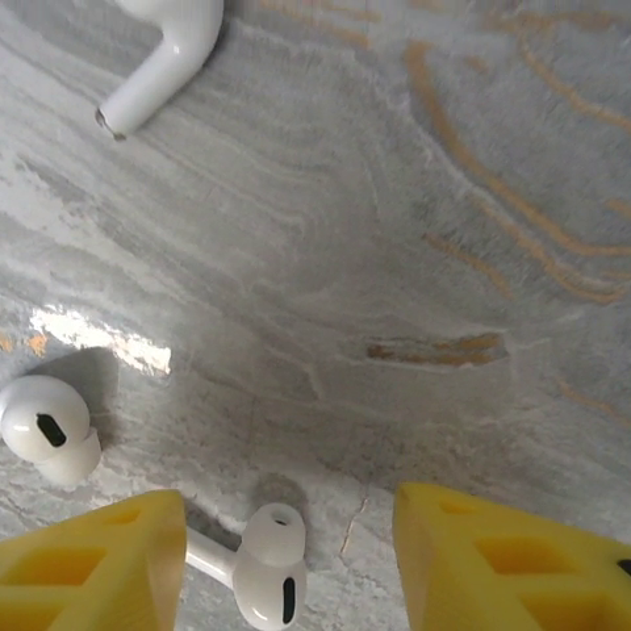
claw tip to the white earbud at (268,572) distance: 2 centimetres
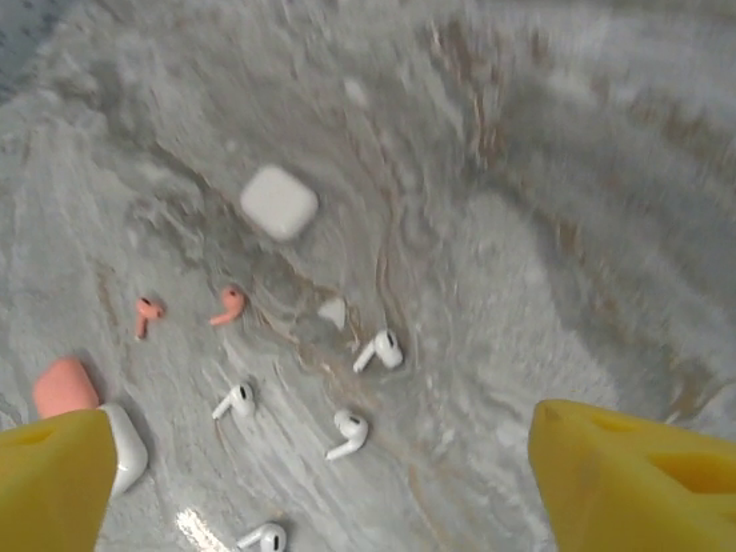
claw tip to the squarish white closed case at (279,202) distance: 29 centimetres
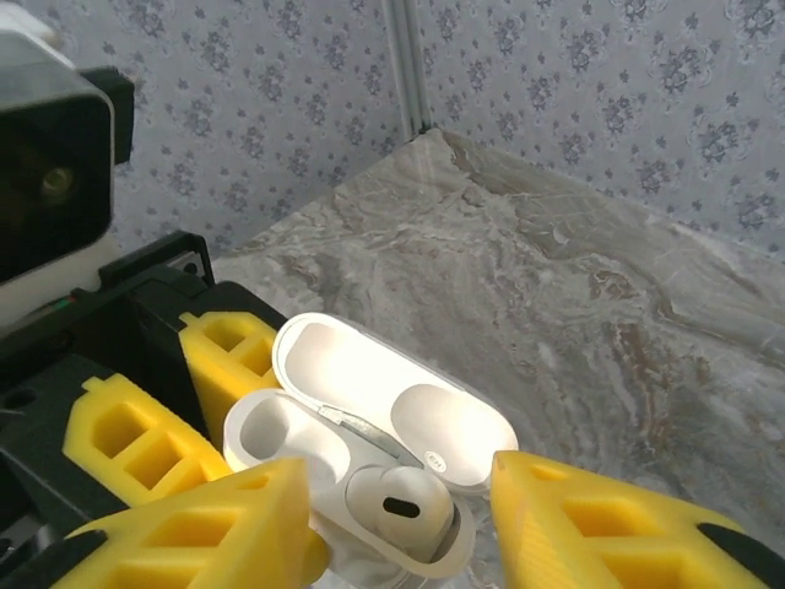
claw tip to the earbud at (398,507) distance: 1 centimetre
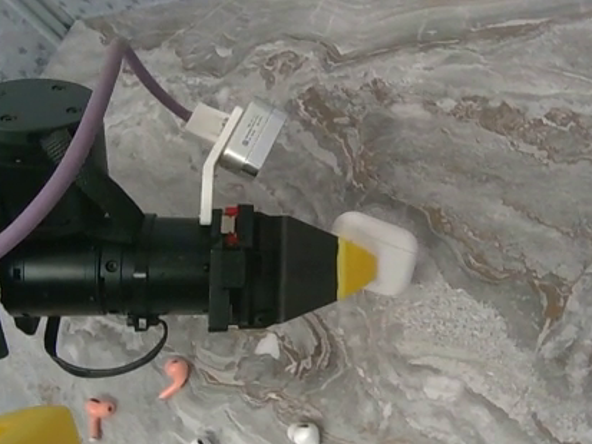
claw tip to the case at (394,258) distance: 26 centimetres
